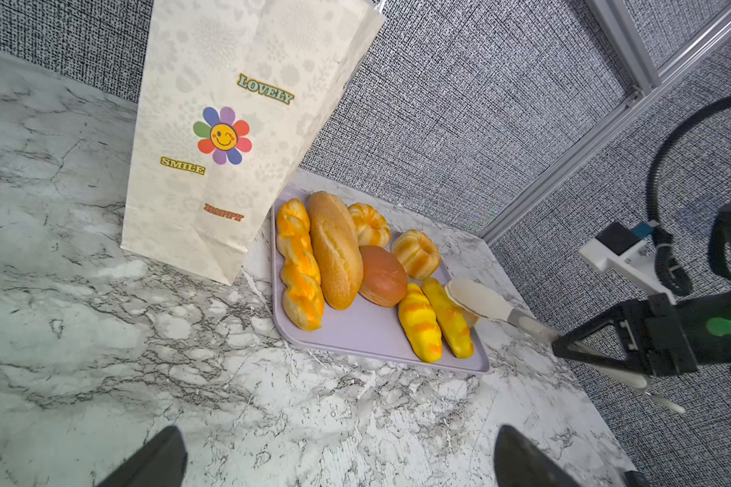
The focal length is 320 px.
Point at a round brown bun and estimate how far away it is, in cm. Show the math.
Location: (384, 286)
Edges: (383, 248), (383, 306)
Apparent size = 306 - 248 = 58 px
True size ≈ 8.3 cm
Distance = focal length · true size / apparent size = 320 · 8.3 / 58 = 45.8 cm
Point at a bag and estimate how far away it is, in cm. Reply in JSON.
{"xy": [258, 43], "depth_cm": 20.1}
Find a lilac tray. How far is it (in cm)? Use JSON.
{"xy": [361, 330], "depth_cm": 41.8}
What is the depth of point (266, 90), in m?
0.219
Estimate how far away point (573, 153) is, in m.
0.812
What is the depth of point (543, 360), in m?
0.663
